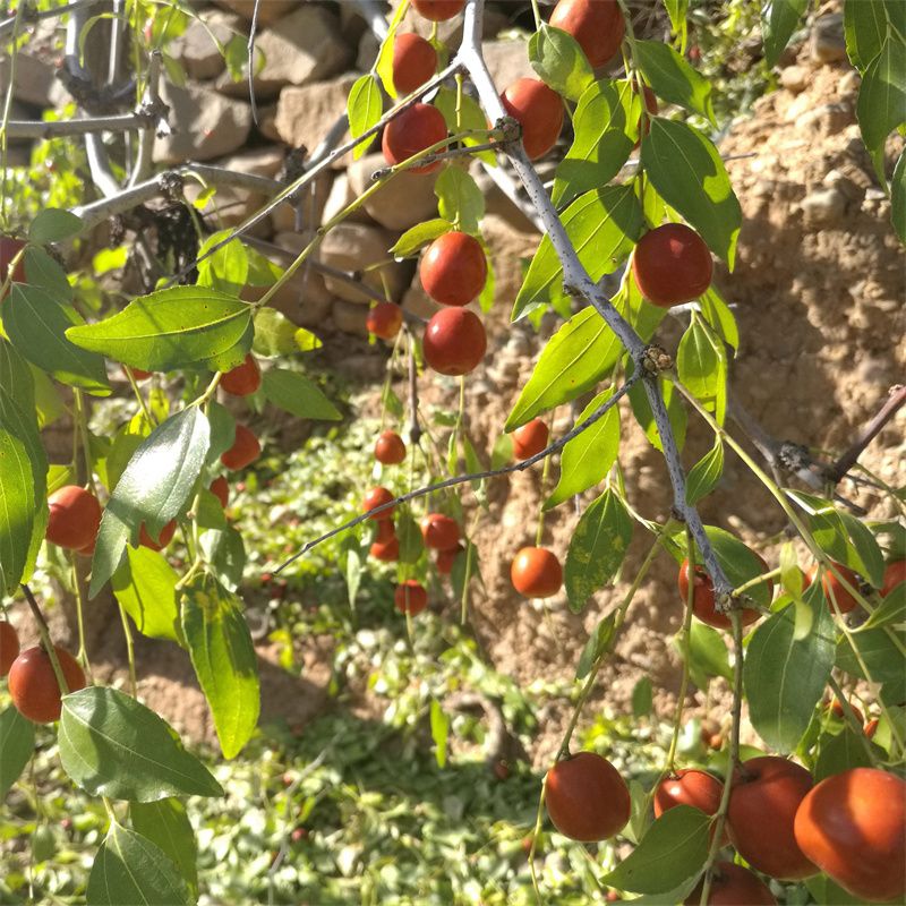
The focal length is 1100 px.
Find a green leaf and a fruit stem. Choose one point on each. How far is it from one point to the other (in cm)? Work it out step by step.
Green leaf: at (152, 489), depth ≈ 27.1 cm
Fruit stem: at (685, 656), depth ≈ 24.7 cm
Offset in the image plane ≈ 13.1 cm
Depth offset = 27.1 - 24.7 = 2.4 cm
Total distance = sqrt(offset in the image plane^2 + depth offset^2) = sqrt(13.1^2 + 2.4^2) = 13.3 cm
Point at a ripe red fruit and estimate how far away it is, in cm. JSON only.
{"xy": [769, 815], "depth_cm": 22.4}
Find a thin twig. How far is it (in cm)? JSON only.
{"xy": [464, 479], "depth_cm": 24.7}
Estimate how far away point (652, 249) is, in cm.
28.9
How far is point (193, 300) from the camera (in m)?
0.27
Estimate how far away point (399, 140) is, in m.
0.36
